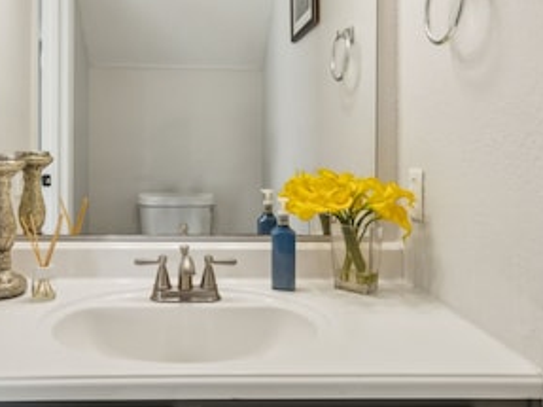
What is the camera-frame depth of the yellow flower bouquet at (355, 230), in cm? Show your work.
Edge pixels: (280, 201), (415, 201)
Physical size across the line of sight ~ 27.8 cm
Apparent size = 415 - 280 = 135 px
Focal length ~ 590 px
Distance from the camera = focal length * physical size / apparent size = 590 * 27.8 / 135 = 121.5 cm
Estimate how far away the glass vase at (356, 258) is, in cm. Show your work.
Edge pixels: (372, 223), (372, 294)
Physical size across the line of sight ~ 14.9 cm
Apparent size = 294 - 223 = 71 px
Distance from the camera = focal length * physical size / apparent size = 590 * 14.9 / 71 = 123.8 cm
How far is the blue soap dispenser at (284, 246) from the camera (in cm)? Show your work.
Edge pixels: (283, 209), (283, 291)
Physical size across the line of sight ~ 17.4 cm
Apparent size = 291 - 209 = 82 px
Distance from the camera = focal length * physical size / apparent size = 590 * 17.4 / 82 = 125.2 cm
